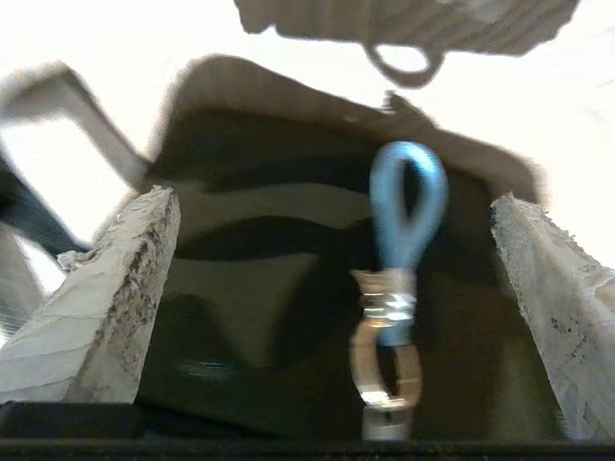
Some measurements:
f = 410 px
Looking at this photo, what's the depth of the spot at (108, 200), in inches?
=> Looks like 11.2 in.
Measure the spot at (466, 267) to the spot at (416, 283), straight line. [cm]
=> 2.9 cm or so.
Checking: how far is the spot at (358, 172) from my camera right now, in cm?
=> The spot at (358, 172) sits about 22.1 cm away.
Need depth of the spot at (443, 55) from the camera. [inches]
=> It's about 7.5 in away.
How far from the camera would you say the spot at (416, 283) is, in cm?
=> Roughly 19.1 cm.
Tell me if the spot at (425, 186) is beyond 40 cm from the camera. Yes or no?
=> no
